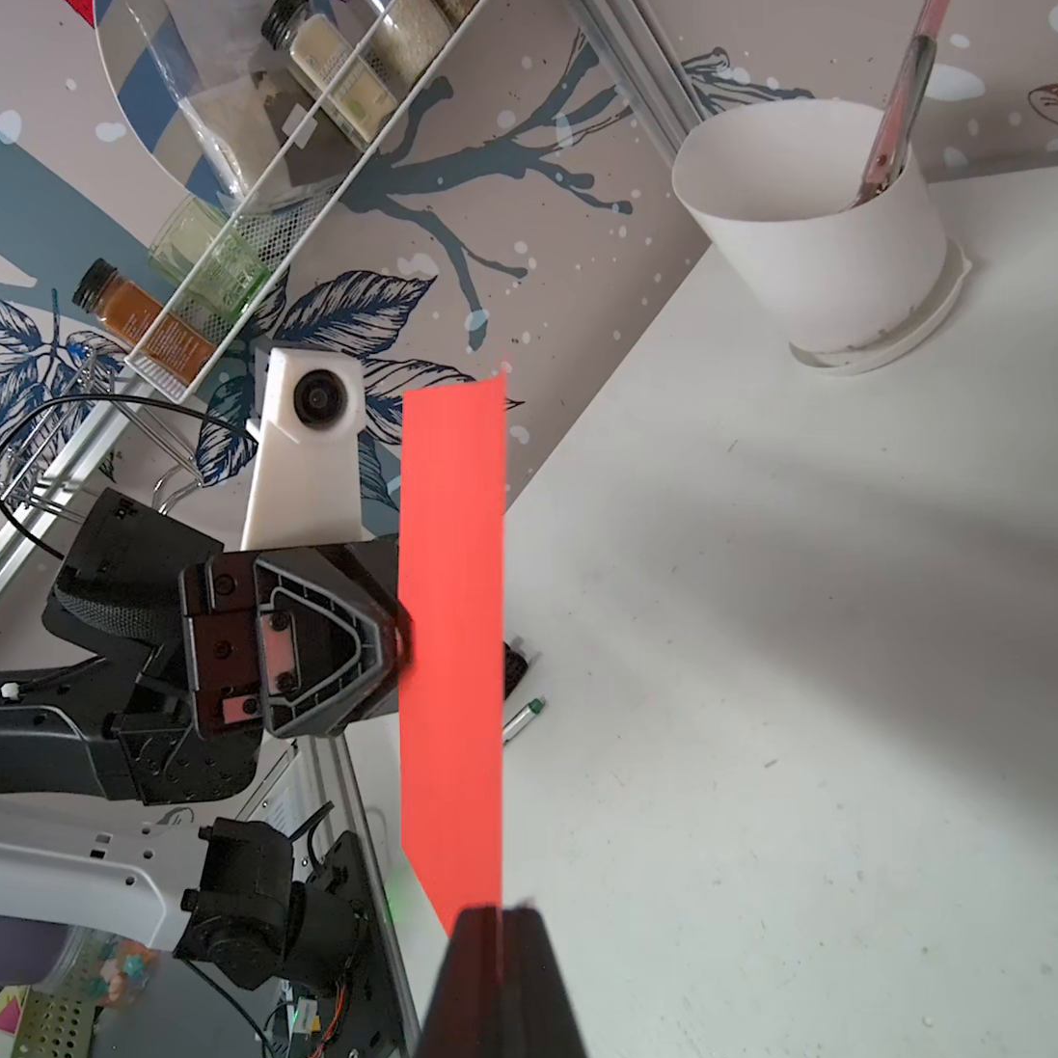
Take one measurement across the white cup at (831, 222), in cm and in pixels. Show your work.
Physical size ≈ 17.8 cm
Opposite edges: (743, 107), (907, 322)
Size in pixels = √((907 - 743)² + (322 - 107)²) = 270 px
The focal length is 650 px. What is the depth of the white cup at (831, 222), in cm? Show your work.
Depth = focal length × physical size / size in pixels = 650 × 17.8 / 270 = 42.9 cm
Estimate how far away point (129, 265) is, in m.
0.612
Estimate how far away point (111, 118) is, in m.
0.573
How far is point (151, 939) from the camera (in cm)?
40.8
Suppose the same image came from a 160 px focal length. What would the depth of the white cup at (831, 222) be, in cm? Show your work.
Depth = focal length × physical size / size in pixels = 160 × 17.8 / 270 = 10.5 cm
